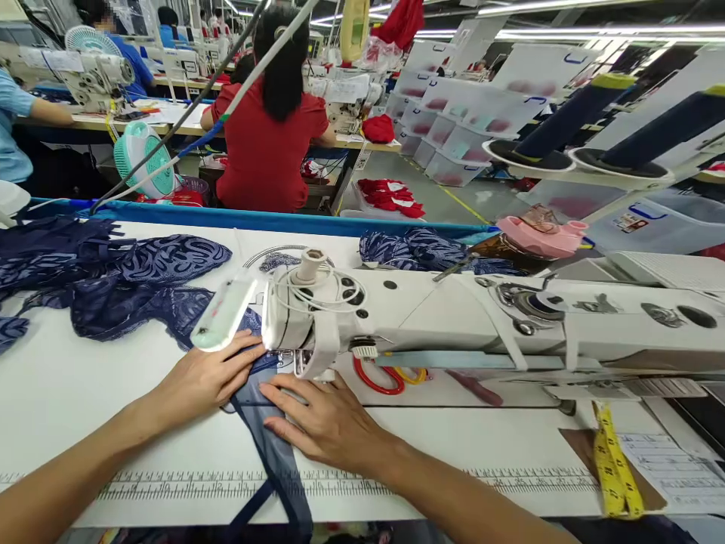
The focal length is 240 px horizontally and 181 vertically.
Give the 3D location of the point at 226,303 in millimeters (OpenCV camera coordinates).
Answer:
(-95, 31, 153)

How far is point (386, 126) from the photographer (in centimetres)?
116.1

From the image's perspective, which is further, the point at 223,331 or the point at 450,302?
the point at 450,302

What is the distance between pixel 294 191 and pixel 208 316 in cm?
94.0

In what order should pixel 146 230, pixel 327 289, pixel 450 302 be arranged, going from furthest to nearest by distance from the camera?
pixel 146 230, pixel 450 302, pixel 327 289

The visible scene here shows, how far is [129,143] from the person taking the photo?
57.1cm

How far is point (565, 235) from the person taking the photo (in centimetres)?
52.3

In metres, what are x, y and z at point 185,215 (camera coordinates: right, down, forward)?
(-0.435, -0.194, 0.497)

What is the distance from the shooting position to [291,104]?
2.369ft

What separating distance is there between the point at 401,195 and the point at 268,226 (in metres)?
1.272

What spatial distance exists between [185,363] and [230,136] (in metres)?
0.931

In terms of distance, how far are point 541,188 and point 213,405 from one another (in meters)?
3.012

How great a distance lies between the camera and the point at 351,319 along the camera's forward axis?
174 mm

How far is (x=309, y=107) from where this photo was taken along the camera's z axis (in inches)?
29.98

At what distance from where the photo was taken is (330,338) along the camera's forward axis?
0.128m

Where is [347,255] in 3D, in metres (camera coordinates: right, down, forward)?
(-0.034, -0.050, 0.549)

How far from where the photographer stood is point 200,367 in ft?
0.764

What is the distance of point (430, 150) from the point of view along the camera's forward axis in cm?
324.2

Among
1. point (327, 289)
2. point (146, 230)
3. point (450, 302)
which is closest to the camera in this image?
point (327, 289)

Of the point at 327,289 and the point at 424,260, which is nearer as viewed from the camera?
the point at 327,289

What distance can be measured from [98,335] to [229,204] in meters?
0.837

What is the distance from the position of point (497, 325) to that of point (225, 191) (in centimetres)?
99.5
